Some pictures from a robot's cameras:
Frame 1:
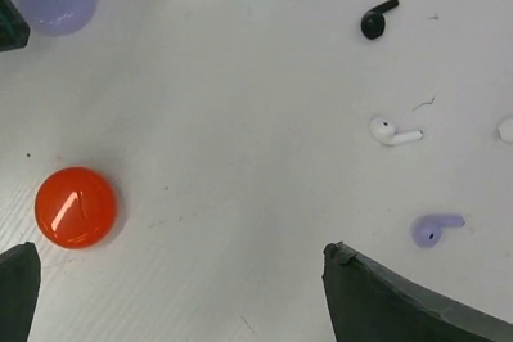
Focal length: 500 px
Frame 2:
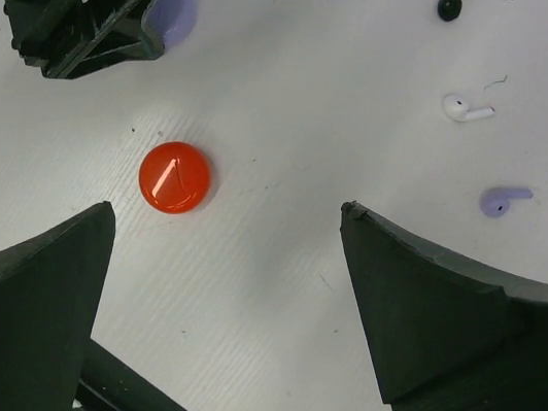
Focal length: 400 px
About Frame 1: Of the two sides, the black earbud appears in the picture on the right.
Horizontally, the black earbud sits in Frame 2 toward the right.
